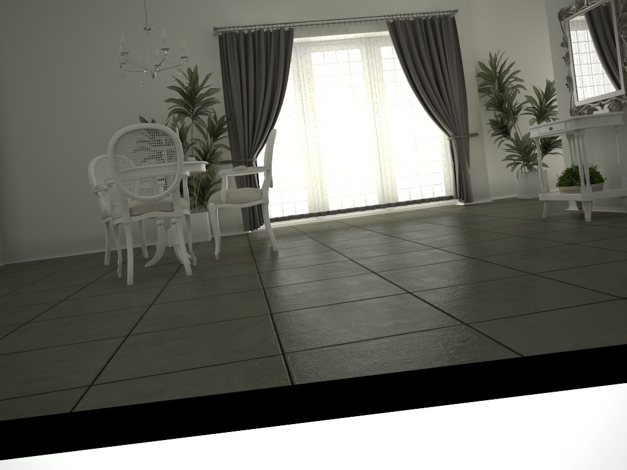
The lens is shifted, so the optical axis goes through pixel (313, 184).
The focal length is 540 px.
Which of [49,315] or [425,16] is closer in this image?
[49,315]

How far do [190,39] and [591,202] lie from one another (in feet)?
16.9

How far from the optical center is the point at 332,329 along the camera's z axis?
193 cm

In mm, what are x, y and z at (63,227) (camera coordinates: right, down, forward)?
(-3122, 544, 6764)

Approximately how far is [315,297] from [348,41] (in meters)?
5.42

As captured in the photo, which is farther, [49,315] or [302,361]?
[49,315]

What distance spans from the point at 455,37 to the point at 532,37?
1.49 m

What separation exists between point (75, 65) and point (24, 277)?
10.1 feet

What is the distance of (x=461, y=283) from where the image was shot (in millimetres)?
2438

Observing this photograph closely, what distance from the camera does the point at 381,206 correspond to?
23.9 ft

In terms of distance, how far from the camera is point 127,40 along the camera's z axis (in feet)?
22.7

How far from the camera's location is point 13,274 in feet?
17.3

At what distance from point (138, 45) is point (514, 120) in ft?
17.1

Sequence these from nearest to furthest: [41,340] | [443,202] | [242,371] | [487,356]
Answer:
[487,356] < [242,371] < [41,340] < [443,202]

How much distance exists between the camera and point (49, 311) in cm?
297

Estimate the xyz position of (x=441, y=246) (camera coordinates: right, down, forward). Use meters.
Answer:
(0.87, 0.43, 3.68)

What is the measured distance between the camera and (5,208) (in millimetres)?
6670

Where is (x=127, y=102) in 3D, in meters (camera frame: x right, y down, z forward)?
(-2.38, -1.04, 6.90)

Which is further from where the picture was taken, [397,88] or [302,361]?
[397,88]

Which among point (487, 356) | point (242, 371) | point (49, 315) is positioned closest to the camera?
point (487, 356)

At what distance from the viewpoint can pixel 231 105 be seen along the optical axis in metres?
6.90

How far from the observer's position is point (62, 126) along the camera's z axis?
6.78 metres

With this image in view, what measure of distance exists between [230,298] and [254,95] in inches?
182
